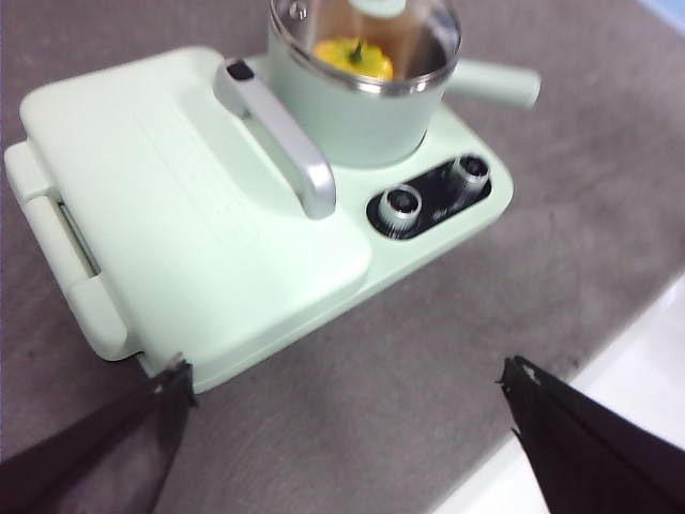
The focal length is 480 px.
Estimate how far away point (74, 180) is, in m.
0.328
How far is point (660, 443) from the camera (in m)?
0.080
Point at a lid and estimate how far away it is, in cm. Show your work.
Pixel: (346, 40)
Opposite edges: (287, 47), (458, 47)
Span in pixels = 458 - 287 = 171 px
Physical span ≈ 13.3 cm
Distance from the camera = focal length × physical span / span in pixels = 480 × 13.3 / 171 = 37.3 cm
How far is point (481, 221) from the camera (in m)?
0.422
